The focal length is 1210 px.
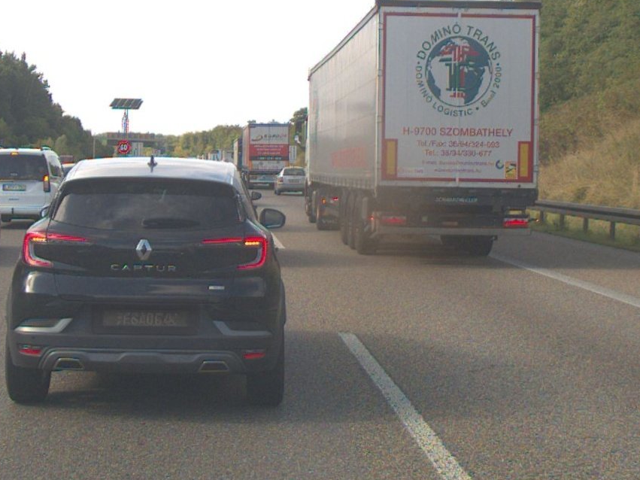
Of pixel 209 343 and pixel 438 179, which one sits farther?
pixel 438 179

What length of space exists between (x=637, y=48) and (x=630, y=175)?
17807 mm

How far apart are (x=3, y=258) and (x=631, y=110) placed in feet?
110

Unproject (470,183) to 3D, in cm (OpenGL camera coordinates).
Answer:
(231, 84, -1896)

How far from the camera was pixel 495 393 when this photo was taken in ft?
28.6

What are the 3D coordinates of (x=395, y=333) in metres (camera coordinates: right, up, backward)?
(0.70, -0.83, -11.47)

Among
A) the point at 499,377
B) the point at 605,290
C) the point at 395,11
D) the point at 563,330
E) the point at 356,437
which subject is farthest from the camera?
the point at 395,11

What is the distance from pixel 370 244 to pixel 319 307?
5.49 meters

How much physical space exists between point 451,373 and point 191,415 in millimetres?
2740

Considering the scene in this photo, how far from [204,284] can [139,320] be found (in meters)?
0.44

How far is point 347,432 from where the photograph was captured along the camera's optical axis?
7085mm

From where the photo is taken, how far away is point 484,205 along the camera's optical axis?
791 inches

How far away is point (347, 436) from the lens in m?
7.06

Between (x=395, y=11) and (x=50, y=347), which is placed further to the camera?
(x=395, y=11)

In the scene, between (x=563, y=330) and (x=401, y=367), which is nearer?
(x=401, y=367)

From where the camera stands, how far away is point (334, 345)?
1072 cm

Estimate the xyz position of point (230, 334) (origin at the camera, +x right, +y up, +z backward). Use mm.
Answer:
(-534, -534, -7267)

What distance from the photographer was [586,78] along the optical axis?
201ft

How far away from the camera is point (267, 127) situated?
7550 centimetres

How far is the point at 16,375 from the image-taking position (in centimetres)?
732

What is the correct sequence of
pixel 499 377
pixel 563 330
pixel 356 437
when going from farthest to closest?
pixel 563 330 → pixel 499 377 → pixel 356 437

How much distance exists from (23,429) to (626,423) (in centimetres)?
367

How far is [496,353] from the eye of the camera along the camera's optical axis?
34.3ft
